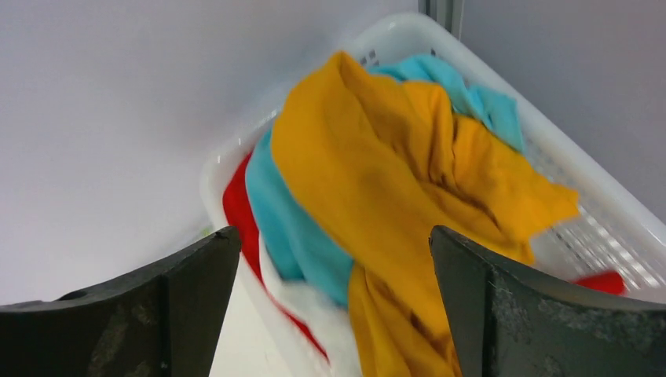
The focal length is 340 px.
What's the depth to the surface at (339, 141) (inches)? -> 8.9
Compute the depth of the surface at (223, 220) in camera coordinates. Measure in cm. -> 31.0
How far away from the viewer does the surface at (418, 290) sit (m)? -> 0.222
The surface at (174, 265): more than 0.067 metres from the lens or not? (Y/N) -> Y
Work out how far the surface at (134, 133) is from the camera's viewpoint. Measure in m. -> 0.255
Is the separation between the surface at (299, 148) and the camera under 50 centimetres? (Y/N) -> Y
